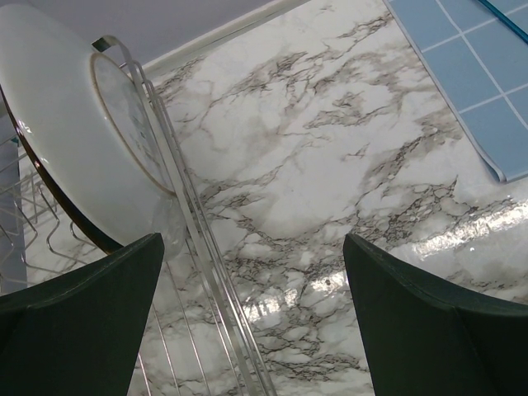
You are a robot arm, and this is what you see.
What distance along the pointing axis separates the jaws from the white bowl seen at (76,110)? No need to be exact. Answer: 8 centimeters
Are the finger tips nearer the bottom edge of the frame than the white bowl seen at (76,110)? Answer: yes
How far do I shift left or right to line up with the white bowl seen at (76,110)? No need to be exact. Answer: 11 centimeters left
